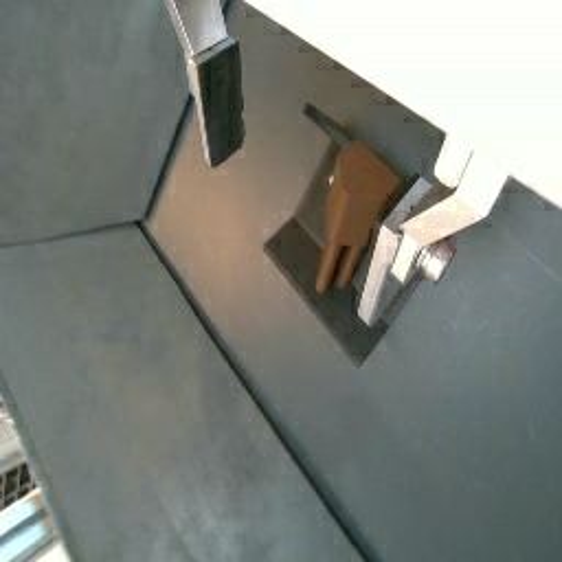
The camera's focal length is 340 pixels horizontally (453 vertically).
Input: What distance is point (341, 119) from the camera at in centimeters? Return JSON.
Output: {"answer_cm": 31.2}
Input: What's the straight distance from point (341, 119) over to point (23, 422) in centimeters? Return JSON.
Output: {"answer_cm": 40.8}
Input: In the actual world, point (358, 422) is how far from point (88, 165) in centimeters? Return JSON.
Output: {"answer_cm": 37.8}
Input: Measure the straight-line distance from point (159, 457) to point (161, 383). Use centimeters. Return JSON.
Output: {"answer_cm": 5.9}
Input: what is distance of point (161, 383) to the camera
Use centimeters. Return JSON.
Output: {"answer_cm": 38.1}
Input: How far is point (88, 165) from me, looking through this camera in centimeters? Return JSON.
Output: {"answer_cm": 41.1}
Input: Please tell me the depth of point (23, 422) as seen from the camera. Use centimeters. Return JSON.
Output: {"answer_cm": 36.9}
Input: In this photo, does point (91, 80) lie less than 81 cm from the point the shot was taken from? Return JSON.
Output: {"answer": true}
